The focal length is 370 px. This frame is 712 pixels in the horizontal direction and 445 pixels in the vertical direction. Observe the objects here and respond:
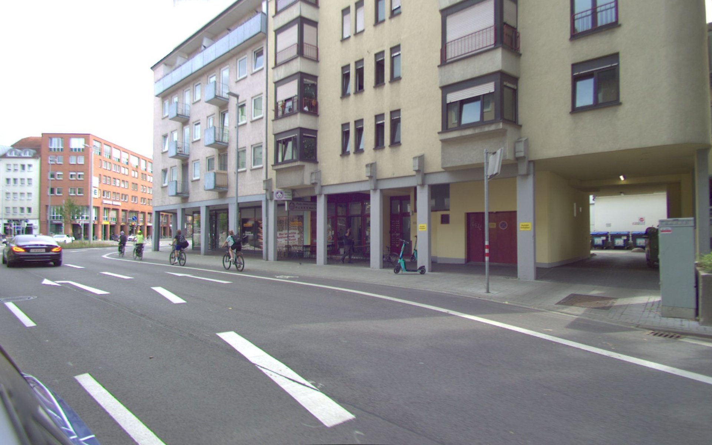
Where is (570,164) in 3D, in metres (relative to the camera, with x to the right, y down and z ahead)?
(7.18, -1.81, 12.10)

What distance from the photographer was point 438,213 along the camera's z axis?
54.6 ft

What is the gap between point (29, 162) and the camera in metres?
77.8

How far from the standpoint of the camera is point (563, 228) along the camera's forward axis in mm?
14803

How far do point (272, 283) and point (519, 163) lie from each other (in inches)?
350

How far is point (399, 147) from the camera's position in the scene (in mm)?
14880

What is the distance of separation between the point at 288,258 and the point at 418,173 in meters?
12.7

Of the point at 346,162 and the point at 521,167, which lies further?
the point at 346,162

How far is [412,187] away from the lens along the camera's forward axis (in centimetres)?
1452

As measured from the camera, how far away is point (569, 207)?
15673mm

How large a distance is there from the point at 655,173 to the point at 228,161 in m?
21.8

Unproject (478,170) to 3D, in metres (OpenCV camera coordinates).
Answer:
(4.45, -1.71, 12.81)

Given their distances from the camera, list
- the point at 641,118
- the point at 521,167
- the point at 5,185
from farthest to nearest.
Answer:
the point at 5,185 → the point at 521,167 → the point at 641,118

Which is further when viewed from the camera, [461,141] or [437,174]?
[437,174]

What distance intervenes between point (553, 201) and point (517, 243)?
1.99m

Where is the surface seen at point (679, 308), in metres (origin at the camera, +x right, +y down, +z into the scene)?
(6.02, 1.55, 6.77)

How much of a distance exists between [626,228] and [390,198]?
22871 millimetres

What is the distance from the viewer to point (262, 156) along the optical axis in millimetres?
21207

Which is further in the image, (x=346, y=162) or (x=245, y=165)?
(x=245, y=165)

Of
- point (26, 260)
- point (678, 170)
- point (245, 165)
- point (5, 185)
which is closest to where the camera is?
point (678, 170)

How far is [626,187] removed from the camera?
712 inches

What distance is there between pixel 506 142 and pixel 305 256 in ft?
47.7

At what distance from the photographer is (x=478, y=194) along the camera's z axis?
50.1ft
